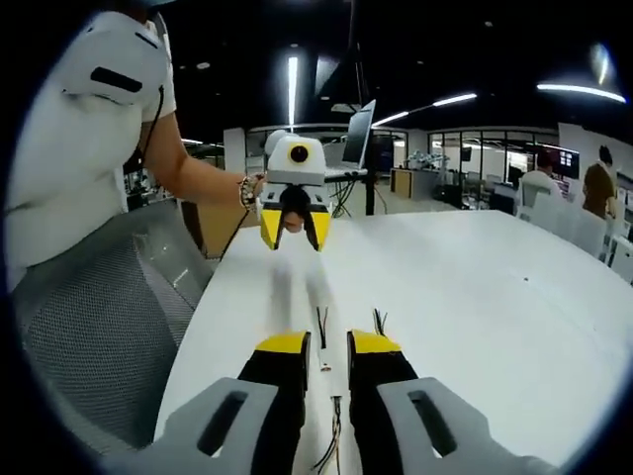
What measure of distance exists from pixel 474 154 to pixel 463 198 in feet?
4.66

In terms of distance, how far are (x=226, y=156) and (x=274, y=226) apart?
663.2 cm

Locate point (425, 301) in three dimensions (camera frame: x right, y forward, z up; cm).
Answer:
(14.7, 26.9, -8.6)

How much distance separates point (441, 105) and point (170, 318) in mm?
5993

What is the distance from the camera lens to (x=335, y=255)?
42.6cm

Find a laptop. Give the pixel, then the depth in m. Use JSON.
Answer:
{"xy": [359, 135], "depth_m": 0.681}

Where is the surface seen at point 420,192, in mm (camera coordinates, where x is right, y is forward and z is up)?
(2458, 4845, 1258)

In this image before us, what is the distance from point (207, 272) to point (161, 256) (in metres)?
0.11

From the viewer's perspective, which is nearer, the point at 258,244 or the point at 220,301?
the point at 220,301

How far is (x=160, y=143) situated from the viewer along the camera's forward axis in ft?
0.91

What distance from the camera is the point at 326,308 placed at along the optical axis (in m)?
0.28

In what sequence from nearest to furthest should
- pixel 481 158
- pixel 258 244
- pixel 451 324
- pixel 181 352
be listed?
1. pixel 181 352
2. pixel 451 324
3. pixel 258 244
4. pixel 481 158

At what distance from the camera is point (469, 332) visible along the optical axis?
0.20 meters

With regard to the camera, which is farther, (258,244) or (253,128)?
(253,128)

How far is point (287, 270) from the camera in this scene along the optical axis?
0.38 metres

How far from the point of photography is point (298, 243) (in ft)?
1.61

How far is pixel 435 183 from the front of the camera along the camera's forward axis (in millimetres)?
4835

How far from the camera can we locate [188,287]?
0.29 metres
